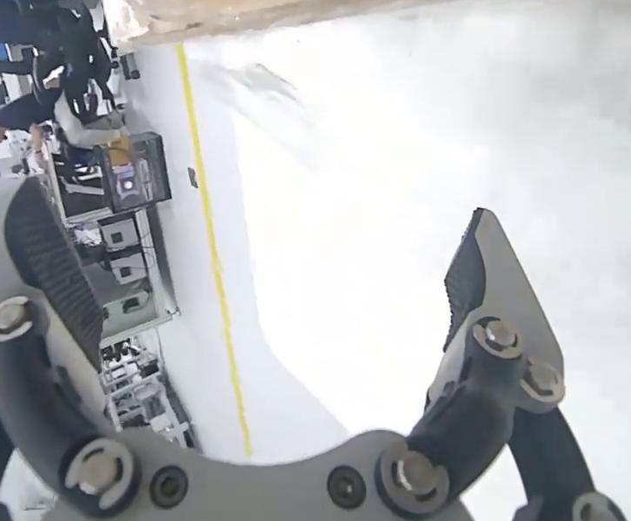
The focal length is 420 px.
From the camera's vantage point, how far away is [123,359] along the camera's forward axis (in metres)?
5.922

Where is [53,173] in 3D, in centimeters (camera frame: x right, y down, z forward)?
(-175.2, -56.0, 256.5)

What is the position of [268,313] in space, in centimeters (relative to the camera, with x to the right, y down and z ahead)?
(-6.2, 7.0, 56.6)

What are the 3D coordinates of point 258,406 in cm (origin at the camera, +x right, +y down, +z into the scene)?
(-35.5, 89.6, 271.5)

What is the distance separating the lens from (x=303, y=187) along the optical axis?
405 millimetres

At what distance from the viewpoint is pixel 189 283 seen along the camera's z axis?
3178 mm

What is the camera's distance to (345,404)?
47.6 cm

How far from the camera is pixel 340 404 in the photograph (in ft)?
1.591

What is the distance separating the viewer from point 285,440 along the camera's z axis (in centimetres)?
251.2

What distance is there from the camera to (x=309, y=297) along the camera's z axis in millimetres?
464

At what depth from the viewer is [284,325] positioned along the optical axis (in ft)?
1.747

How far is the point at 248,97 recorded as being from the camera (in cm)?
42.7
